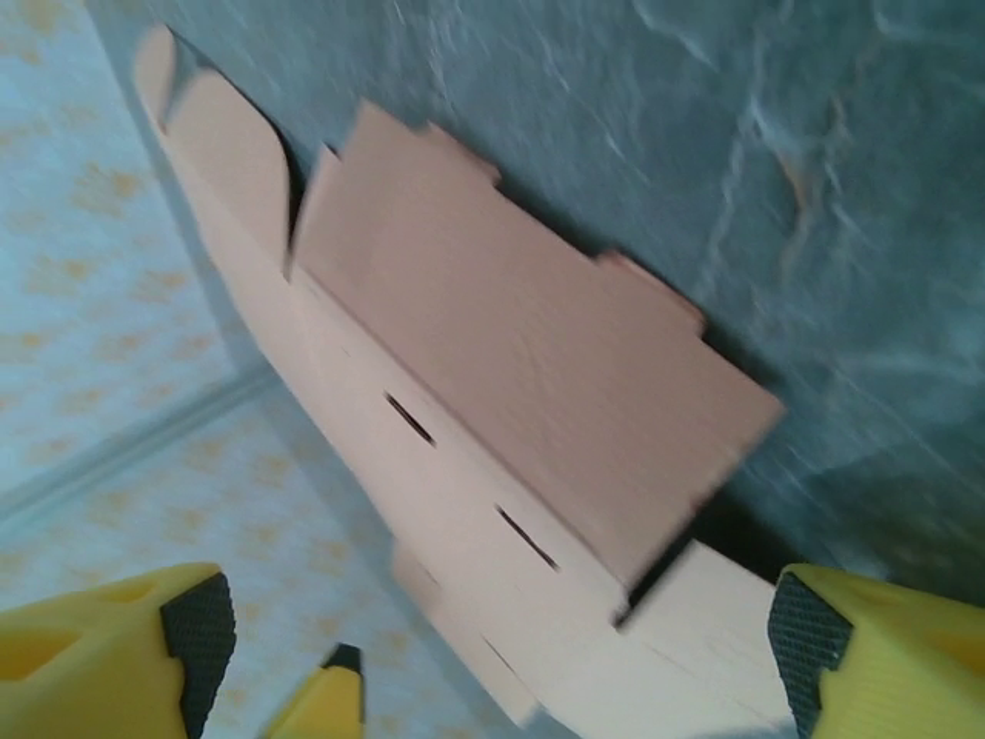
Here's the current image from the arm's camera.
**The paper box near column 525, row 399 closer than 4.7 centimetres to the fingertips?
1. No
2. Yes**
2

